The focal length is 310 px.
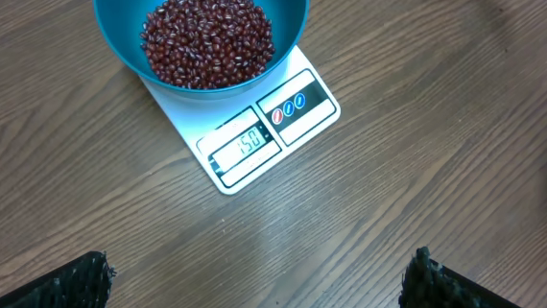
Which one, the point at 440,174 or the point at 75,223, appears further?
the point at 440,174

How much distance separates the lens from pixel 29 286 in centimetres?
6.7

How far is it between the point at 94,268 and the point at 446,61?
40.9cm

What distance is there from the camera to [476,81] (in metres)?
0.373

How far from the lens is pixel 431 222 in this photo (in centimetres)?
33.6

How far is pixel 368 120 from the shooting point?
34.9 cm

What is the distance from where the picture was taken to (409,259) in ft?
1.070

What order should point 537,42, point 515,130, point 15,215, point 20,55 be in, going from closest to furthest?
point 15,215, point 20,55, point 515,130, point 537,42

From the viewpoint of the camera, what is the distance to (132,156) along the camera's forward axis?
0.313 m

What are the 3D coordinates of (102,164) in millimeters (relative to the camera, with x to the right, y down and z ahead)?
(-174, 11, 308)

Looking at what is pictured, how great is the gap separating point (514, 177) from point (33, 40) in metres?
0.550

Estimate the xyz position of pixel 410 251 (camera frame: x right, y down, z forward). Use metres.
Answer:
(0.143, 0.102, 0.328)

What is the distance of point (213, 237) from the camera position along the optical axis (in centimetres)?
30.7

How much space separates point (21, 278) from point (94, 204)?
0.304 ft

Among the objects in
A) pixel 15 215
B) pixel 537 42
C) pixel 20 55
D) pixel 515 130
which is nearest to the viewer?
pixel 15 215

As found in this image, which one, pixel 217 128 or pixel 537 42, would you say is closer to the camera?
pixel 217 128

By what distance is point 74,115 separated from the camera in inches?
12.35

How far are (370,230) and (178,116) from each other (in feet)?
0.750

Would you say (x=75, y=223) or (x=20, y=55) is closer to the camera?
(x=75, y=223)

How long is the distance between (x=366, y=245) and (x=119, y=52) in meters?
0.287

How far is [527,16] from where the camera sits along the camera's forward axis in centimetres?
39.7

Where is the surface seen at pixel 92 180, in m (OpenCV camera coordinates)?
(-0.181, 0.027, 0.304)

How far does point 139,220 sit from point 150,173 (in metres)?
0.048
